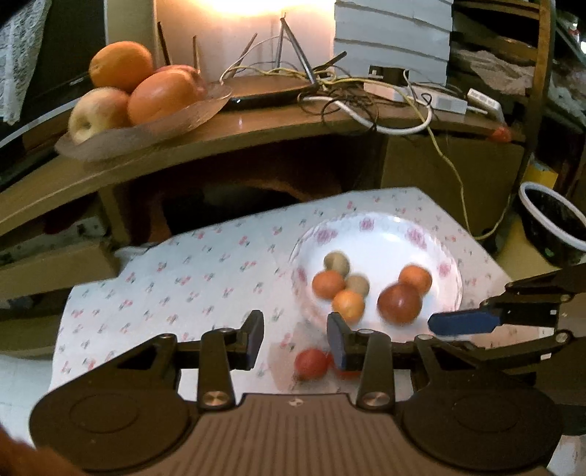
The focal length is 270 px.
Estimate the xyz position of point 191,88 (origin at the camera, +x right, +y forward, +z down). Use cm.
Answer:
(-11.3, 24.4, -18.1)

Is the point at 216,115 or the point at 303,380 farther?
the point at 216,115

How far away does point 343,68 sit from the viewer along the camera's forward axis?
1.829 feet

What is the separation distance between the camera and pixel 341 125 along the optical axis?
32.4 centimetres

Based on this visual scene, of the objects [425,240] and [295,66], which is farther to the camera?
[295,66]

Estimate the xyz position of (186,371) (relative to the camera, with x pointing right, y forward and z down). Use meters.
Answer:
(-0.100, 0.221, 0.108)

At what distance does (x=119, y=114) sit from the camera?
22.5cm

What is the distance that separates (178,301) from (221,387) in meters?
0.241

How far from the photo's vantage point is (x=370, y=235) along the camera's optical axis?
1.067 ft

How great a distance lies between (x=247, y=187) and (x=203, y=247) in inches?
5.38

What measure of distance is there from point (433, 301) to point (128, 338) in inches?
12.75

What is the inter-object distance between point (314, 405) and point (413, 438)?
0.082 feet

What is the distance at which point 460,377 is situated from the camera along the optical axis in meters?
0.061

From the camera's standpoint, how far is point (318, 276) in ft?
0.864

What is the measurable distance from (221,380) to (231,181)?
1.162ft

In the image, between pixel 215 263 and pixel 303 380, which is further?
pixel 215 263

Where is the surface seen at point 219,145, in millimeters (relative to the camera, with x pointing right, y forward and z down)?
(-86, 284, -122)

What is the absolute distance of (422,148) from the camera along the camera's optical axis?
0.390 metres

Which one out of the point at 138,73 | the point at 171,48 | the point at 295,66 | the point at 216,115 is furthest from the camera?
the point at 295,66

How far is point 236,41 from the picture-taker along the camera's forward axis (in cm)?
49.9

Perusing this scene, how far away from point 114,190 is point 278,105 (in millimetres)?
271

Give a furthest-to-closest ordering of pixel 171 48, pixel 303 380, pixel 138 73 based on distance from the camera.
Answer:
pixel 171 48 > pixel 138 73 > pixel 303 380

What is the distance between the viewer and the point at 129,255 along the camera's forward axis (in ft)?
1.075
